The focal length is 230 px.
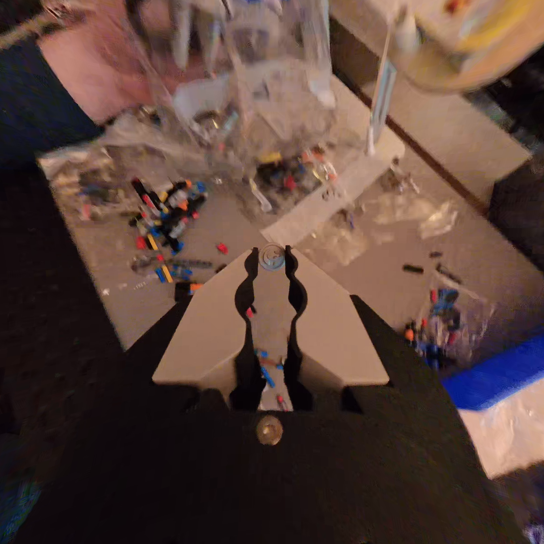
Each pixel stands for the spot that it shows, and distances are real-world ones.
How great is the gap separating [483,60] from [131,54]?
0.300 meters

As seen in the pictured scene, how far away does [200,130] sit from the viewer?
0.735ft

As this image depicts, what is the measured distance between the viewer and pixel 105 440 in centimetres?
5.1

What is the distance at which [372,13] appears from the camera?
19.0 centimetres

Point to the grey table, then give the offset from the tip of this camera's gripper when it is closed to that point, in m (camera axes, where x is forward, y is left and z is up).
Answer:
(235, 223), offset (0.158, 0.050, 0.051)

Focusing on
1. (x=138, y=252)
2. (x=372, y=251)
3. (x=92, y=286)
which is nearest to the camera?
(x=92, y=286)

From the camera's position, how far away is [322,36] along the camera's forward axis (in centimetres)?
13.5

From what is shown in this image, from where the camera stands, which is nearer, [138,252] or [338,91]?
[138,252]

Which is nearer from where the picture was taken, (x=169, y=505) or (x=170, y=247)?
(x=169, y=505)

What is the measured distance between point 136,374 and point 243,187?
0.994 feet

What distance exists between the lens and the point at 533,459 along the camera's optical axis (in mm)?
228

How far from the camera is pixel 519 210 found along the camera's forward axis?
0.304 m

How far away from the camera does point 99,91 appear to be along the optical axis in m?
0.252

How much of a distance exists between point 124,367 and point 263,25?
0.204m

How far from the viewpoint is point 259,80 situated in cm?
17.4

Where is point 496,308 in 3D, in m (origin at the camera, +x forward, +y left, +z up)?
(0.293, -0.288, -0.047)

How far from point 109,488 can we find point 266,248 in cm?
12.9

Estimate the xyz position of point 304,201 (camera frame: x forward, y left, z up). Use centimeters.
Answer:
(31.7, -4.5, 9.9)
